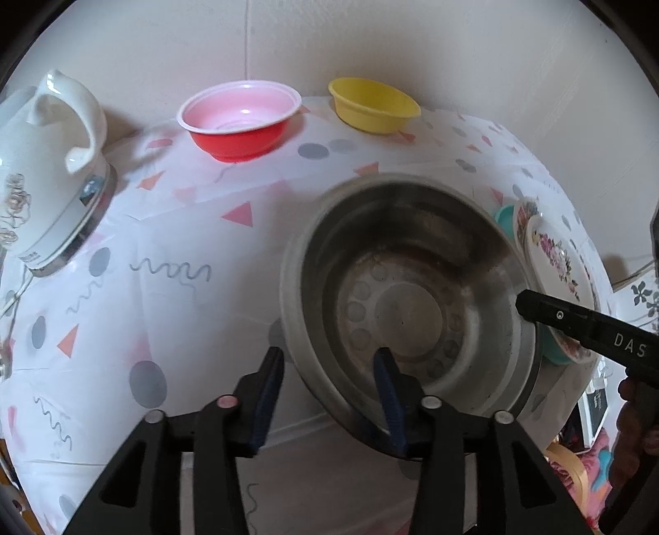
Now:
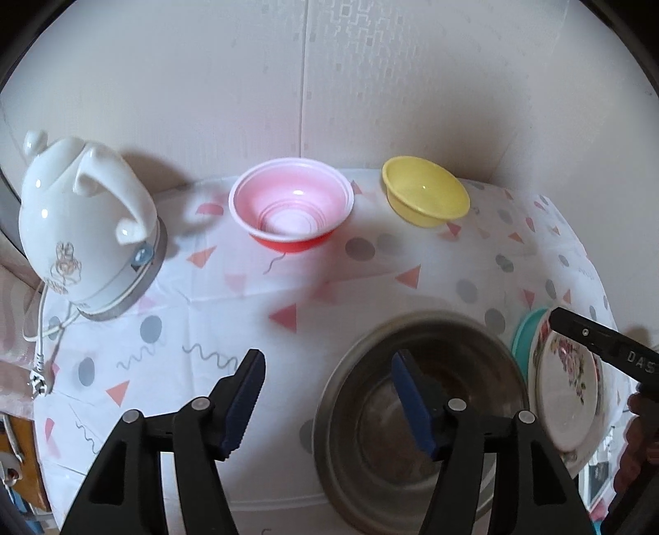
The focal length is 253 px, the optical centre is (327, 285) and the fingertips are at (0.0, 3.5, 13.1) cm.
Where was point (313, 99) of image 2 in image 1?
[257, 34]
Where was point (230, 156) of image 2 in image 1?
[178, 98]
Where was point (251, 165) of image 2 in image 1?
[199, 92]
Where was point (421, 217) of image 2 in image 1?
[372, 119]
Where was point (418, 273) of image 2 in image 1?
[377, 167]
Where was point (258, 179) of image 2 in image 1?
[206, 103]
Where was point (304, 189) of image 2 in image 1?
[250, 108]
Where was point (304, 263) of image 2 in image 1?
[256, 167]
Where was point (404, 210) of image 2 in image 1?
[354, 117]
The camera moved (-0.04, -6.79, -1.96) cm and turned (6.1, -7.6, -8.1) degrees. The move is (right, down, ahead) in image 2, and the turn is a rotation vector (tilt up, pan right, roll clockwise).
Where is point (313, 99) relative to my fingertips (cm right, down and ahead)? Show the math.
Same point in image 1: (257, 34)
Lens distortion: too large to triangulate
Estimated depth ≈ 22.9 cm
Right of the camera ≈ -1.6 cm
Down from the camera ≈ -21.0 cm
From the fingertips = (right, down, depth) - fingertips = (-1.6, -21.0, 22.9) - (0.0, 3.5, 13.1) = (-1.6, -24.5, 9.8) cm
Is that point where the fingertips would close? no
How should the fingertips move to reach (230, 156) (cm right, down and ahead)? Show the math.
Same point in image 1: (178, 98)
Lens distortion: too large to triangulate
Estimated depth ≈ 26.5 cm
Right of the camera ≈ -12.0 cm
Down from the camera ≈ -15.8 cm
From the fingertips = (right, down, depth) - fingertips = (-12.0, -15.8, 26.5) - (0.0, 3.5, 13.1) = (-12.0, -19.3, 13.4) cm
Is that point where the fingertips would close? no
